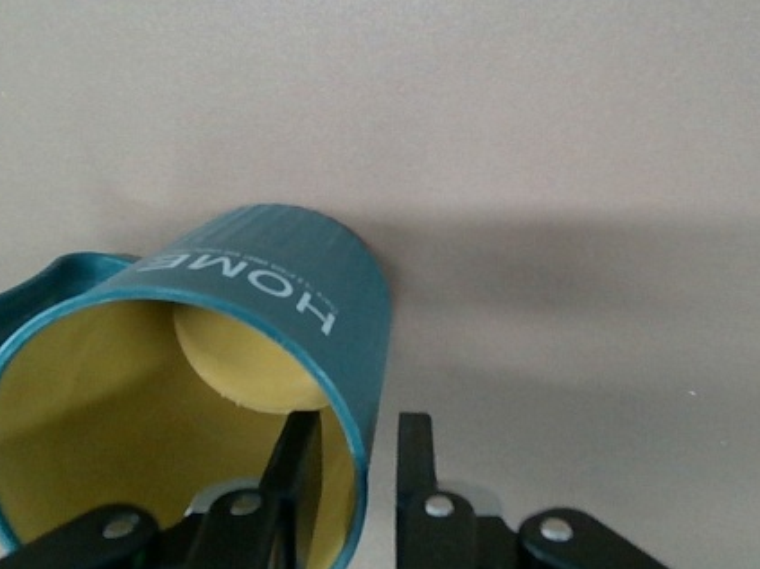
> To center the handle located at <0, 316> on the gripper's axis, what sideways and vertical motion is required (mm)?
You'd move 94 mm to the left and 28 mm up.
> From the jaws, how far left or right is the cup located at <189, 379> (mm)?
57 mm to the left, more or less.
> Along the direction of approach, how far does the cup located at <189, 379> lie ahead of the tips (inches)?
The cup located at <189, 379> is 2.1 in ahead.
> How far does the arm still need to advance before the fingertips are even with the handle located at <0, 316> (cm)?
1.8 cm along the approach axis.
